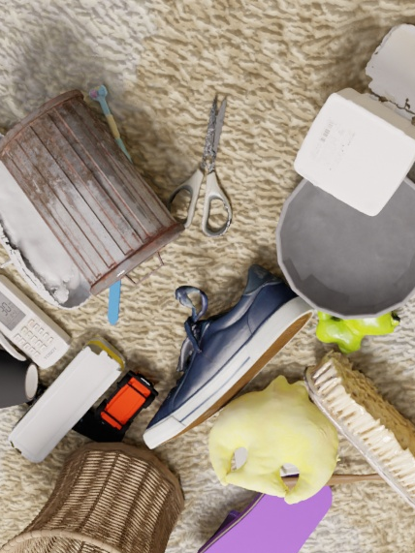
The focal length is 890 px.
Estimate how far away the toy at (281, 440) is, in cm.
110.9
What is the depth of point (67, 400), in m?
1.189
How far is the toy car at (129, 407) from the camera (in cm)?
118.8
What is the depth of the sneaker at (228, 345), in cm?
110.9
